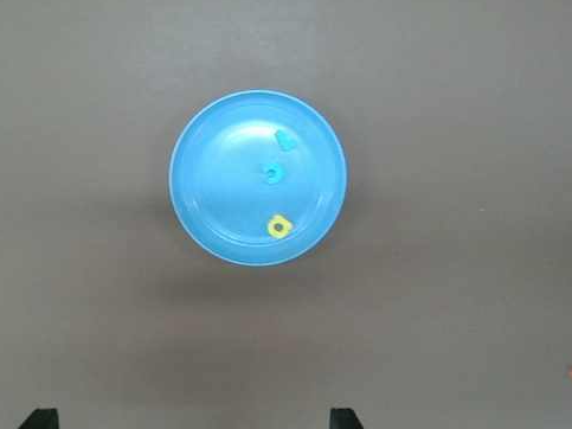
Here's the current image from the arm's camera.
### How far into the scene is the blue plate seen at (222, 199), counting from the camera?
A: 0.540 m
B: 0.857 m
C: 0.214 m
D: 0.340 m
A: 0.540 m

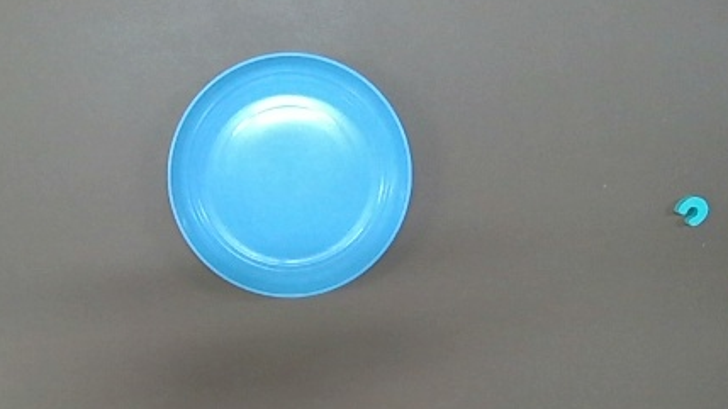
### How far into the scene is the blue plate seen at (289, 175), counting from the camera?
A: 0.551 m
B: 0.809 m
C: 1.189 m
A: 0.551 m

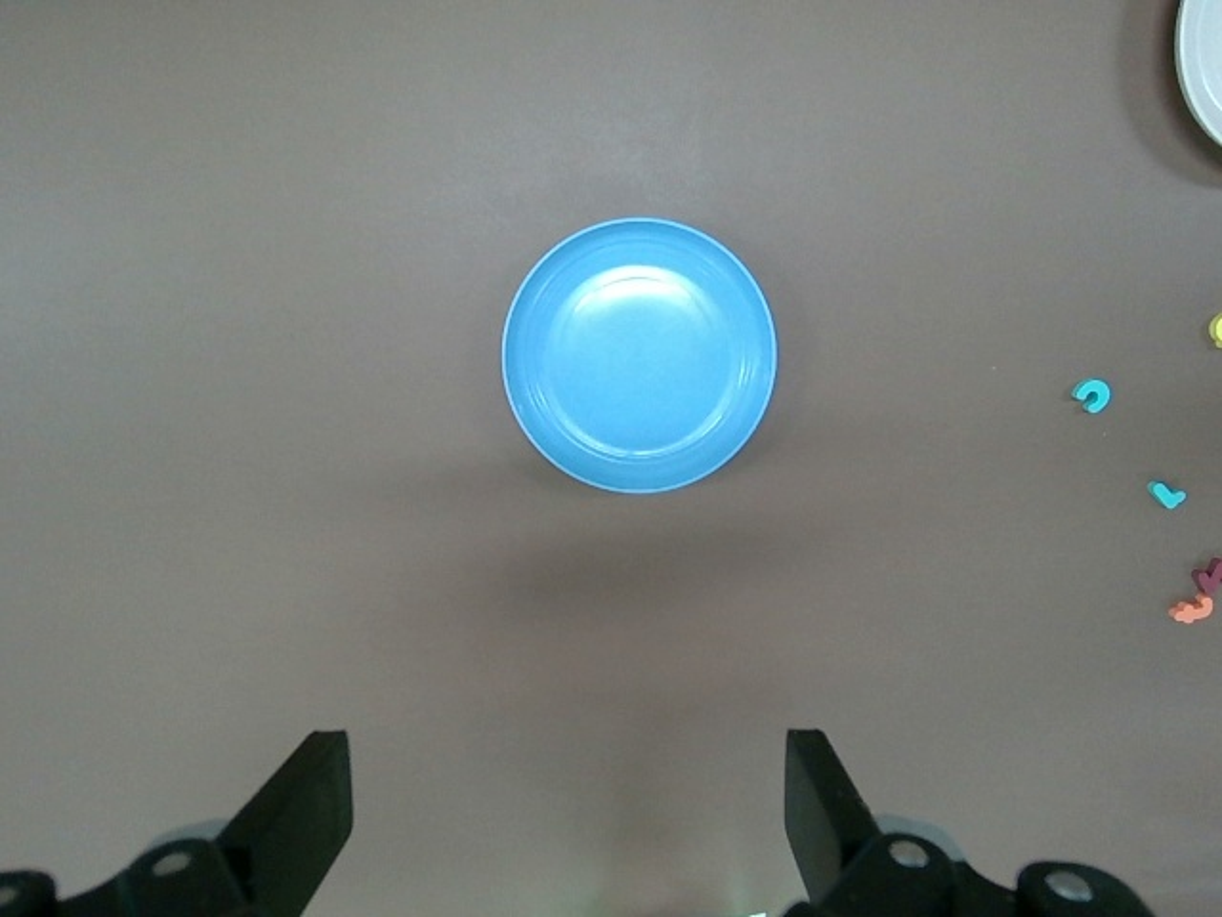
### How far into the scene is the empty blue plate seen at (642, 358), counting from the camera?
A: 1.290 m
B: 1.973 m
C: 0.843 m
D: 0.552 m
D: 0.552 m

